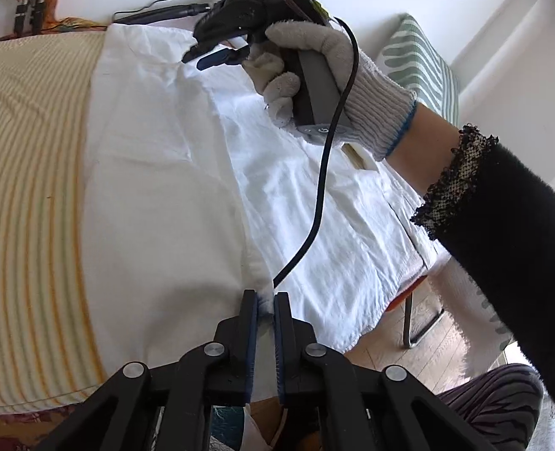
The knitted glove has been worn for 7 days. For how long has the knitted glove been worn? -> 7 days
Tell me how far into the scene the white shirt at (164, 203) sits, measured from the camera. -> 15.2 centimeters.
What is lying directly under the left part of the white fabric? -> A yellowish striped cloth
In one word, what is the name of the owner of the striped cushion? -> Unknown
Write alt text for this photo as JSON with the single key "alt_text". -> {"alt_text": "A gloved hand holds a black device over white fabric while a black gripper reaches in from the bottom."}
